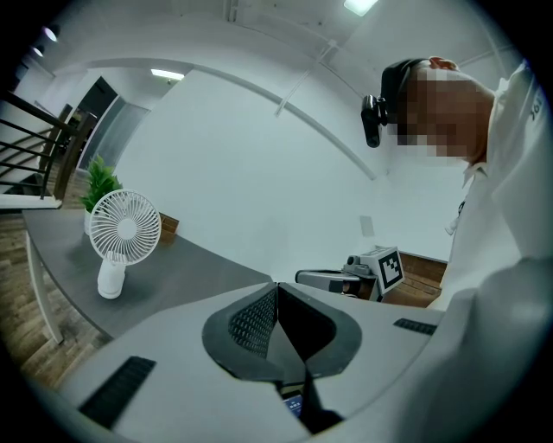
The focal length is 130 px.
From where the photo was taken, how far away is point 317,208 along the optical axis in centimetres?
110.8

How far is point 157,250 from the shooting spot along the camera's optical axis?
1.694 feet

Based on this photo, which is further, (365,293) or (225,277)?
(225,277)

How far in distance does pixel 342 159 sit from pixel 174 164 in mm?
1482

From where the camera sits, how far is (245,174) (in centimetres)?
93.8

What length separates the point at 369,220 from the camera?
1.15 m

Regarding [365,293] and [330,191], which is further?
[330,191]

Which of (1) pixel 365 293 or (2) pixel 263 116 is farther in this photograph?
(2) pixel 263 116

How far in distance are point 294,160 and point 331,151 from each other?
425 mm

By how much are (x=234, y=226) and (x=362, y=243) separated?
4.262ft

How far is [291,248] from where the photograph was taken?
1.06 m

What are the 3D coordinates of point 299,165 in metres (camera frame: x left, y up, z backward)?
(-0.201, 0.461, -1.044)

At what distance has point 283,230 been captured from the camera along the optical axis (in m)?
1.04

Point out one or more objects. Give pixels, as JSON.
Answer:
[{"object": "fan", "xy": [125, 231]}]

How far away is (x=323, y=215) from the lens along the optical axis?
1128 millimetres

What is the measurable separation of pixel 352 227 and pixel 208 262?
1.30 metres

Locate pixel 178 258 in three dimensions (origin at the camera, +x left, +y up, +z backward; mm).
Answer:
(506, -197, -578)

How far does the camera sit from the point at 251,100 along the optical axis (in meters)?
0.90
